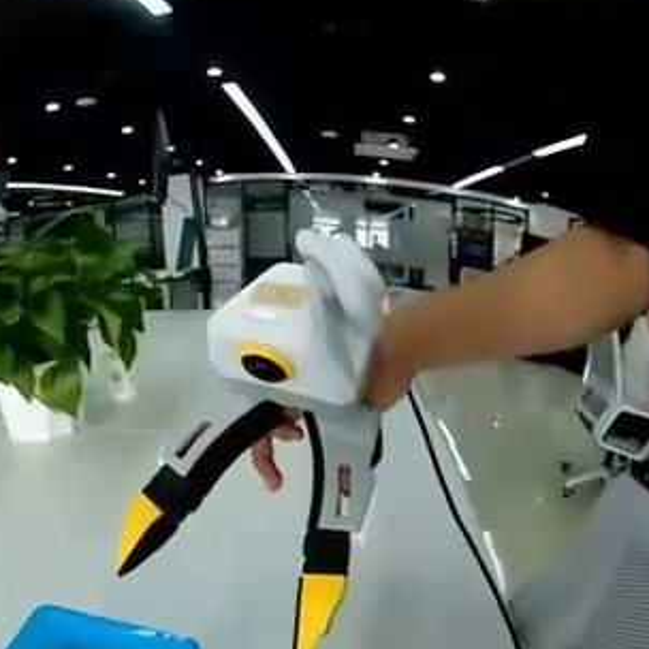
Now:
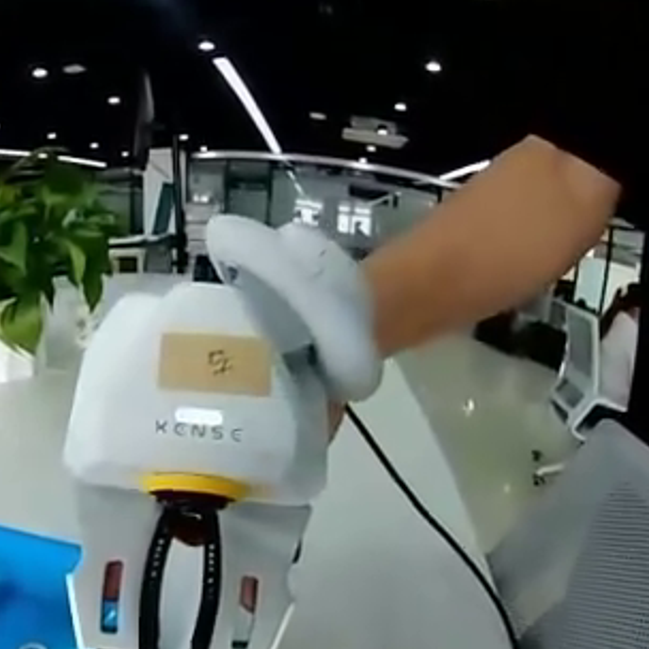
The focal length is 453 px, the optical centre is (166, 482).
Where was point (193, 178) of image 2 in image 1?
[210, 202]
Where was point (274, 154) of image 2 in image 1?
[289, 174]
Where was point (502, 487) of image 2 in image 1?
[534, 498]
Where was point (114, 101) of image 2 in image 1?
[127, 131]
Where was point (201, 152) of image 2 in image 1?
[217, 176]
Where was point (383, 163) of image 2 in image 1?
[396, 176]
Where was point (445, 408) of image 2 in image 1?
[475, 420]
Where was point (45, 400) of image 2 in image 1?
[87, 460]
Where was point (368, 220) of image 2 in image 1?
[385, 234]
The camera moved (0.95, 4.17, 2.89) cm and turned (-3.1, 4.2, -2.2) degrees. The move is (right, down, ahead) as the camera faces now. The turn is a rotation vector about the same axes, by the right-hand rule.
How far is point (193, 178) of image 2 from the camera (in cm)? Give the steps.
Match in image 1: (210, 202)
Lens distortion: too large to triangulate
Depth: about 501.2 cm
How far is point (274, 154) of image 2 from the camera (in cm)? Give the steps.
Match in image 1: (289, 174)
Lens distortion: too large to triangulate
Depth: about 460.9 cm
